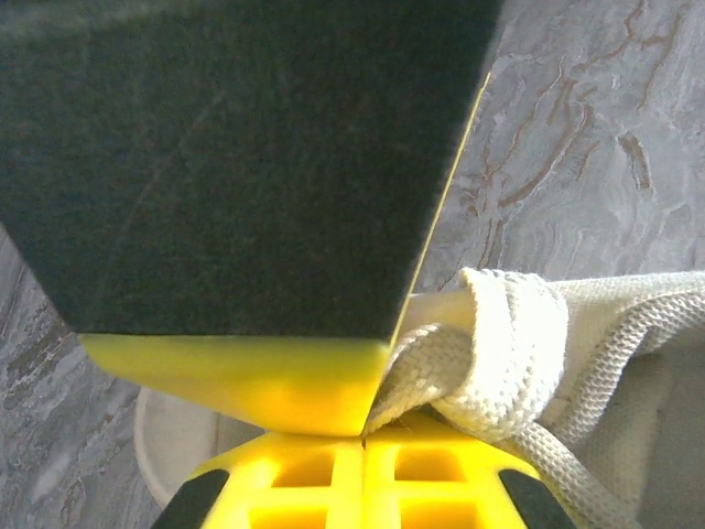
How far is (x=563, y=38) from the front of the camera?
0.611 ft

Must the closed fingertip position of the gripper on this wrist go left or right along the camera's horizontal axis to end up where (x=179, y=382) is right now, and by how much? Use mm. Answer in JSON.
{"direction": "left", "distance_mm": 21}

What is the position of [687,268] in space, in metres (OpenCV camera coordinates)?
(0.108, 0.001, 0.139)

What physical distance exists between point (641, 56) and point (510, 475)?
179 mm

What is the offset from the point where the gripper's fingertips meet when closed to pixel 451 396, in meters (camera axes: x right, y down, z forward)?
(0.013, -0.015, -0.027)

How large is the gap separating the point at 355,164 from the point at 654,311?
6.4 centimetres

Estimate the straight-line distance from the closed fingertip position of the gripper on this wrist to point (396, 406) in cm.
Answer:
2.9

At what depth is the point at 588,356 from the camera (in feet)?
0.238

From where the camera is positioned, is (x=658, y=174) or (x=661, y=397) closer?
(x=661, y=397)

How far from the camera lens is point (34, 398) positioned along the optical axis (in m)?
0.265

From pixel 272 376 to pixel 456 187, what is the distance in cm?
15.6

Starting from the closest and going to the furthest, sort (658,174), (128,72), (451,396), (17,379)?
(128,72), (451,396), (658,174), (17,379)

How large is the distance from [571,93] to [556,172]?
37 mm

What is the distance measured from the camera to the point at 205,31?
0.035m

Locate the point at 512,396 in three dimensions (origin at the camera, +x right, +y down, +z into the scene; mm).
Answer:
(24, 20, 67)

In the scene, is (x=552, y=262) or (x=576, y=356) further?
(x=552, y=262)

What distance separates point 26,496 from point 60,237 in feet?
0.927

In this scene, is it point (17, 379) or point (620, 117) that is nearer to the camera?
point (620, 117)

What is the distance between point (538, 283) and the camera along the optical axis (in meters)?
0.079

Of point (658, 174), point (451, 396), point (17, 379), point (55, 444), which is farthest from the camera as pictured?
point (17, 379)

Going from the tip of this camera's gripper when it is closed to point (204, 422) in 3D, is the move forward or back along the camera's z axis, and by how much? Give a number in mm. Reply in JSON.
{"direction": "forward", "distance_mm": 47}

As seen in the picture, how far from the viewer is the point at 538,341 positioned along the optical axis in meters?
0.071

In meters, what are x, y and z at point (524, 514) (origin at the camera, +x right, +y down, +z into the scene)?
(0.021, 0.031, 0.054)

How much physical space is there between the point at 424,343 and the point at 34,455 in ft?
0.931

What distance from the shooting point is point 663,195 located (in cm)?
14.9

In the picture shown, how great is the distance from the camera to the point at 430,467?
0.070 m

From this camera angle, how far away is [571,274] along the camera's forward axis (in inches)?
6.08
